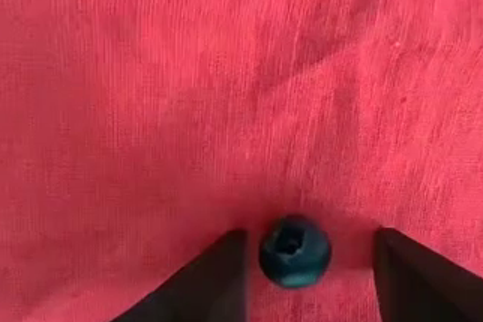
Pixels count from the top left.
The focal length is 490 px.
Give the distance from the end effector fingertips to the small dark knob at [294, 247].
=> around 0.013 metres
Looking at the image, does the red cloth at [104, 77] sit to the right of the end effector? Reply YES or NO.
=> NO
